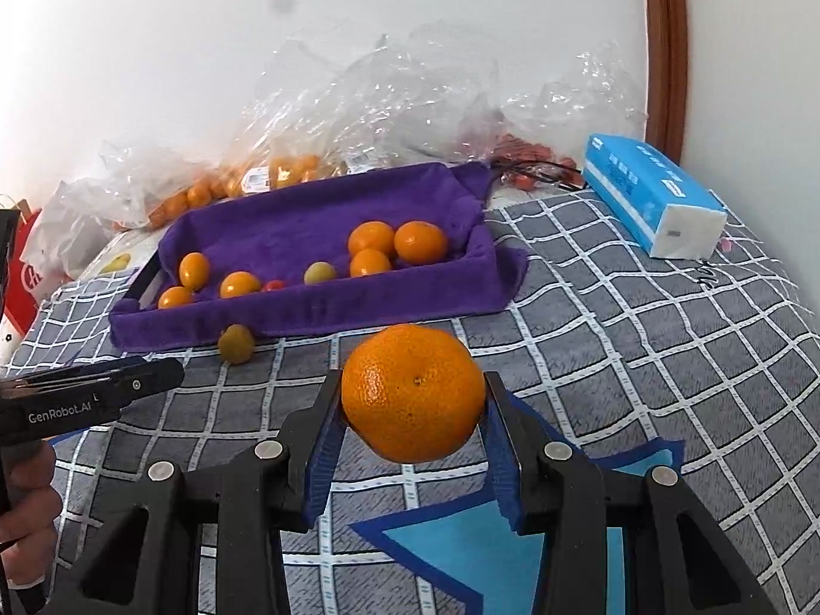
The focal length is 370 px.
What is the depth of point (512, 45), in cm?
45.0
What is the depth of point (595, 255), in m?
0.275
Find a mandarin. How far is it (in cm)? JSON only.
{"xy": [411, 392], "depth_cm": 9.6}
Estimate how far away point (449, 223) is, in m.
0.328
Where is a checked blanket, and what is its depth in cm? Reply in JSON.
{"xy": [676, 358], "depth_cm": 18.7}
